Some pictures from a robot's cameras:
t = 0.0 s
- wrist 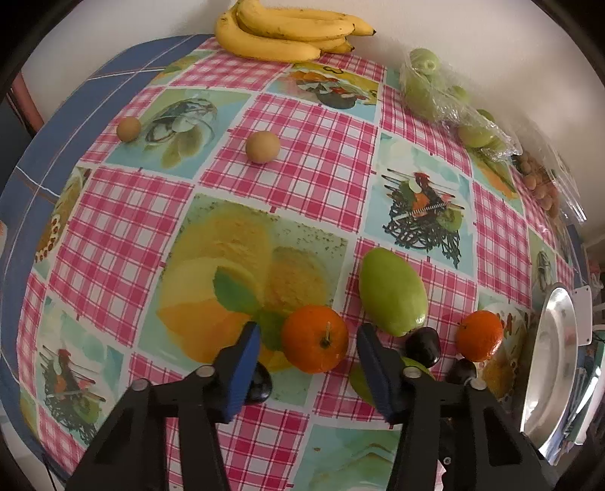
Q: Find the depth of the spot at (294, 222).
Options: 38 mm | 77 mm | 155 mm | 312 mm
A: 155 mm
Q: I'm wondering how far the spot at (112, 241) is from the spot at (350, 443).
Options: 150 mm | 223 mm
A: 223 mm
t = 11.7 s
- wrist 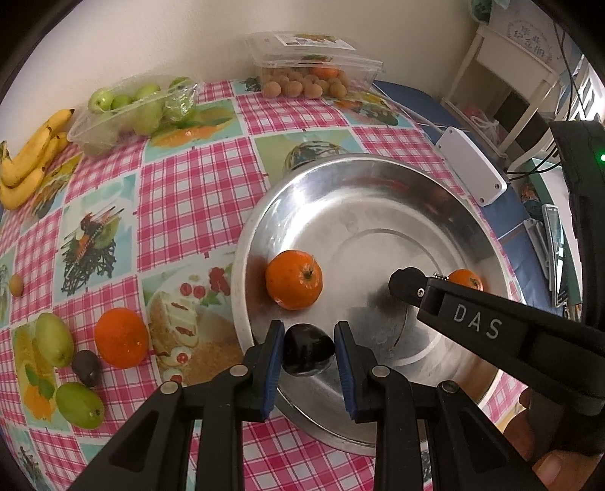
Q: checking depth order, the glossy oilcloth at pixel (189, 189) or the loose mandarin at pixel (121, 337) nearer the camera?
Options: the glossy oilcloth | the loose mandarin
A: the loose mandarin
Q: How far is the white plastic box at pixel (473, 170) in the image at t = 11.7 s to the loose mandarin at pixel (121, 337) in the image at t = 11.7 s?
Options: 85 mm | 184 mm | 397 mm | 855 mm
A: 397 mm
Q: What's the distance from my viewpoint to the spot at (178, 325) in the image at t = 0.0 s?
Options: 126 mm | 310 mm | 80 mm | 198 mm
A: 126 mm
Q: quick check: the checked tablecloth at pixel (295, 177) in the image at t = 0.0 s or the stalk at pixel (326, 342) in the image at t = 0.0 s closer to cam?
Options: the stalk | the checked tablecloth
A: the stalk
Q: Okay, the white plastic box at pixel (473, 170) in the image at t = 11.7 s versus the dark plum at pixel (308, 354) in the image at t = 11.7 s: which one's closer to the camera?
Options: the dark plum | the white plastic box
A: the dark plum
